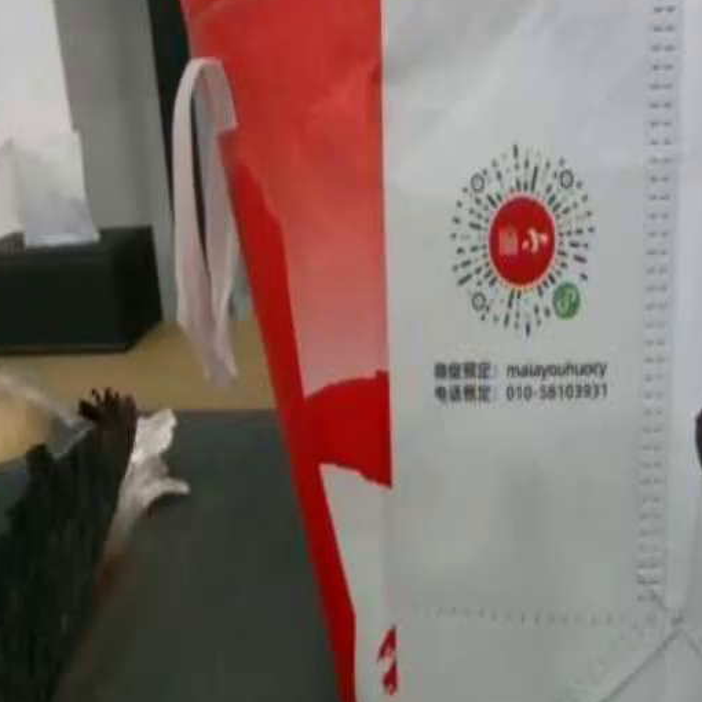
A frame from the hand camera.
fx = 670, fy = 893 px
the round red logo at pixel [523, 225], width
0.8 inches.
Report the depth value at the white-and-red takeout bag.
8.4 inches.
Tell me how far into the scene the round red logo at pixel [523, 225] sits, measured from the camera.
8.6 inches.
